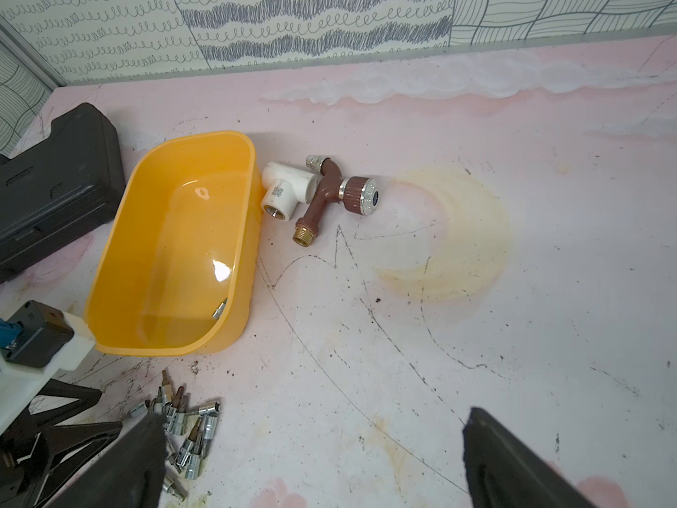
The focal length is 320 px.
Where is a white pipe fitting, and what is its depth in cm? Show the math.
Position in the image: (288, 183)
Endpoints: (266, 188), (311, 199)
Size in the image = √((311 − 266)² + (199 − 188)²) = 46 px
True size ≈ 5.3 cm
Depth = focal length × true size ÷ size in the image = 320 × 5.3 ÷ 46 = 36.9 cm
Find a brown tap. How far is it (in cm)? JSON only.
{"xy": [354, 191], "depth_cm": 33.7}
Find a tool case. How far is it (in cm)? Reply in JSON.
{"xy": [30, 200], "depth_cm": 41.5}
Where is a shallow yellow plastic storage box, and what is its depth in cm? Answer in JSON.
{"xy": [178, 258], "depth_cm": 39.7}
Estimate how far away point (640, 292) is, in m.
0.268
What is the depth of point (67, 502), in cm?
6.3
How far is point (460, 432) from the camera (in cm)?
25.7
